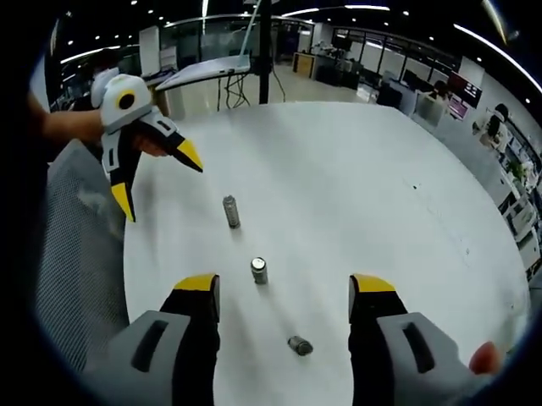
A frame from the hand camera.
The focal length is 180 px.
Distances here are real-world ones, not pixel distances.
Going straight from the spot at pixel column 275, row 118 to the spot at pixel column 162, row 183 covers 35 cm.
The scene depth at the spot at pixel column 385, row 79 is 289 cm.
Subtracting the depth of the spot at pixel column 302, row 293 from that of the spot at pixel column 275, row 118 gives 29 cm.
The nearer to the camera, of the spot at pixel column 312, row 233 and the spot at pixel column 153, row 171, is the spot at pixel column 312, row 233.
